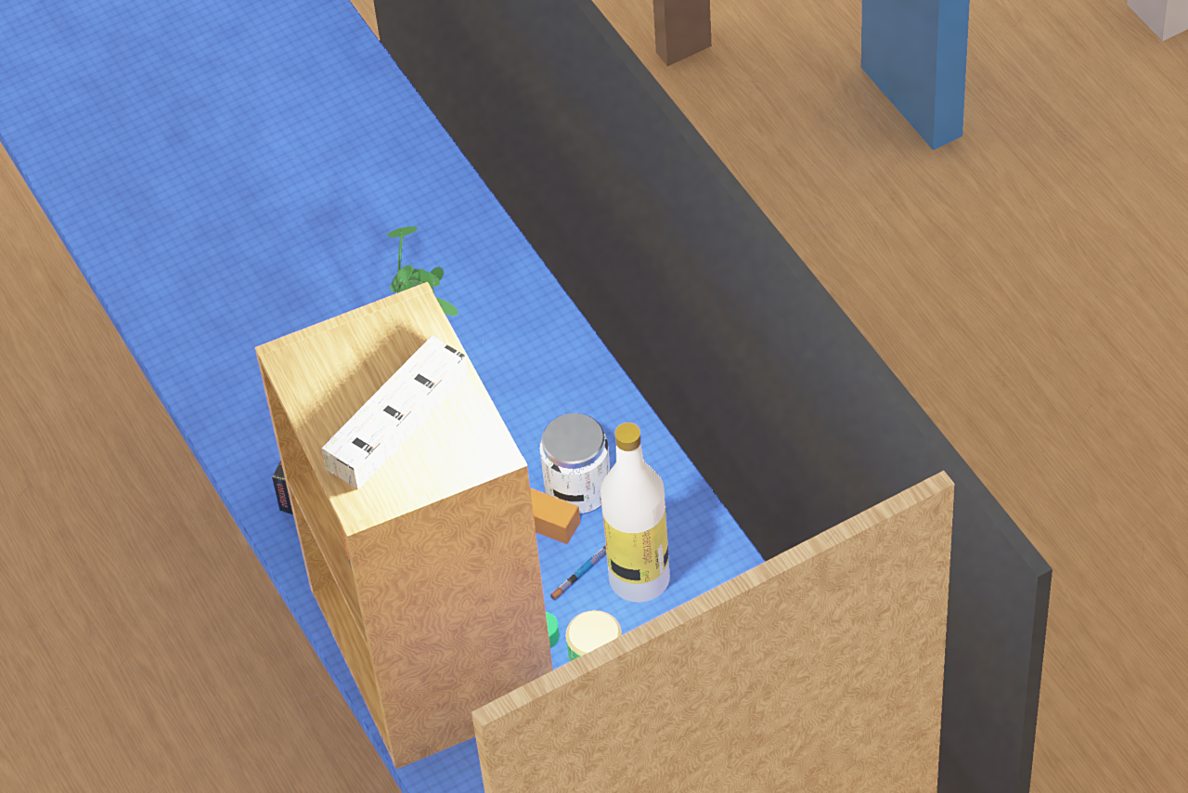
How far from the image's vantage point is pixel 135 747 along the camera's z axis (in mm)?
4915

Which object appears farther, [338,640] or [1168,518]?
[1168,518]

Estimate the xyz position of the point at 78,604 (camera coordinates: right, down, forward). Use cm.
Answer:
(-82.6, 33.2, 508.4)

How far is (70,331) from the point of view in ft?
17.800

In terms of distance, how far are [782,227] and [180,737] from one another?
1.383 meters

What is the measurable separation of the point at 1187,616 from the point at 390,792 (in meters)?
1.268

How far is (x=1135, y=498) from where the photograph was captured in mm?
5091

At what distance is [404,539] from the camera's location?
3.456 m

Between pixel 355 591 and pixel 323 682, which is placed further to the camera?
pixel 323 682

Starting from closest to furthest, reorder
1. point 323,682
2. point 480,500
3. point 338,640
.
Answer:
point 480,500 → point 338,640 → point 323,682

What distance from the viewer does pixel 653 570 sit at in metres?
3.878

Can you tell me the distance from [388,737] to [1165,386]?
6.336 ft

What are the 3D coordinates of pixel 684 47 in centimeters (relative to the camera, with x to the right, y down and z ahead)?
(16.2, -62.6, 570.0)

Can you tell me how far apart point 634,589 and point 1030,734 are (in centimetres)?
51.5

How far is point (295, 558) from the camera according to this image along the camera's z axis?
3993 millimetres

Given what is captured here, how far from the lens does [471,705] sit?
376.3cm

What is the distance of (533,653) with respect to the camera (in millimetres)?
3737
